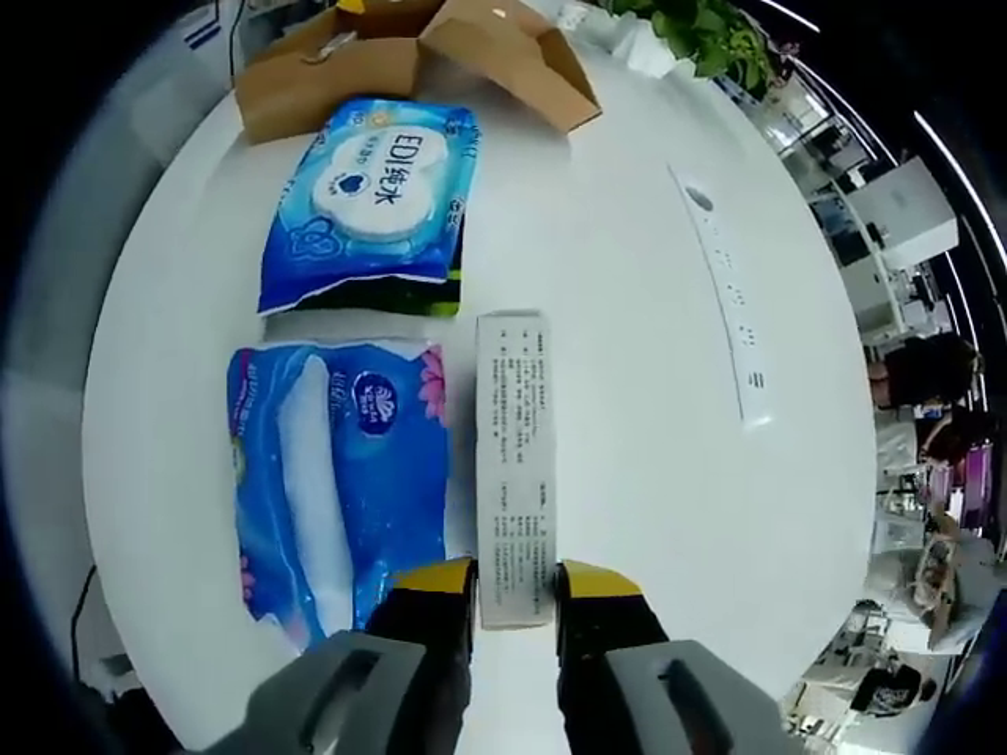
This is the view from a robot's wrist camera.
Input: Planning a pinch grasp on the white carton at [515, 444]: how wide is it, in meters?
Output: My estimate is 0.026 meters.
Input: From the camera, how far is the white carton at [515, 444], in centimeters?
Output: Roughly 11.2 centimeters.
